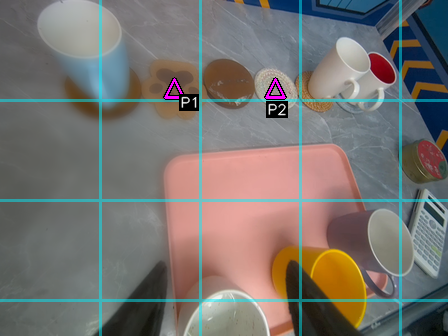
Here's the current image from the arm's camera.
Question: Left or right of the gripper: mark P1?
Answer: left

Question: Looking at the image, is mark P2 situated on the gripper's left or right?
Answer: right

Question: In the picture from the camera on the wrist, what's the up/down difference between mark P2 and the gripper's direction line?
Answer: up: 4.0 centimeters

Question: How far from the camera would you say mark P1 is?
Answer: 35.5 centimeters

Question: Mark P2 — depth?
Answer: 42.5 centimeters

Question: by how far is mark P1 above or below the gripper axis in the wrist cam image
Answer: up: 4.8 centimeters

